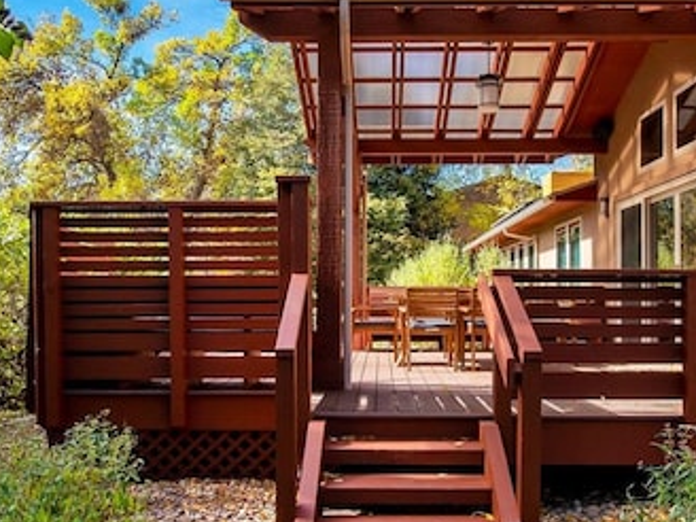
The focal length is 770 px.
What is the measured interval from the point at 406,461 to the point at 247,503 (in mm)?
1141

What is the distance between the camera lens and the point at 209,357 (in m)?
5.62

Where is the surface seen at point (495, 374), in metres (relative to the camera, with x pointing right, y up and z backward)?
(0.94, -0.73, -5.05)

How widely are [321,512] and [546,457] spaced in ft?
5.09

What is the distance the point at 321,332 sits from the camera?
613 cm

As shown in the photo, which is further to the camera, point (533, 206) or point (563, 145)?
point (533, 206)

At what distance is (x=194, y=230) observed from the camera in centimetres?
558

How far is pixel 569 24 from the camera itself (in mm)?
6378

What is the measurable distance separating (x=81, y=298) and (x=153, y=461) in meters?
1.35

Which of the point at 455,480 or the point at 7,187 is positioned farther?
the point at 7,187

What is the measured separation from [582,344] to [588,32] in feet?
9.04

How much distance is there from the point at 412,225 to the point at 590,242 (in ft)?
50.3

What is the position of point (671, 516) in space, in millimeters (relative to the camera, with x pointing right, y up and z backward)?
(1288, -1024, -3198)

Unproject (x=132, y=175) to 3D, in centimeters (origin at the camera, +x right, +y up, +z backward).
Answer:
(-656, 261, -2299)

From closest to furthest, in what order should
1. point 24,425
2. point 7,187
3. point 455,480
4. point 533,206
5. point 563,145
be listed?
1. point 455,480
2. point 24,425
3. point 563,145
4. point 533,206
5. point 7,187

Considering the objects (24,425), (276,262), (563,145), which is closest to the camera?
(276,262)

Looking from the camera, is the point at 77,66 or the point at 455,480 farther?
the point at 77,66

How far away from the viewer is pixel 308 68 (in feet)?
28.1

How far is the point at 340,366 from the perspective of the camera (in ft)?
20.3

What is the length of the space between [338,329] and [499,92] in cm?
416

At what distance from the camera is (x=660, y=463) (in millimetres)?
5185

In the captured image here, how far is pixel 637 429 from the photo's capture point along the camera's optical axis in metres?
5.16

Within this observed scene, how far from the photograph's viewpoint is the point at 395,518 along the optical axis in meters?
4.43
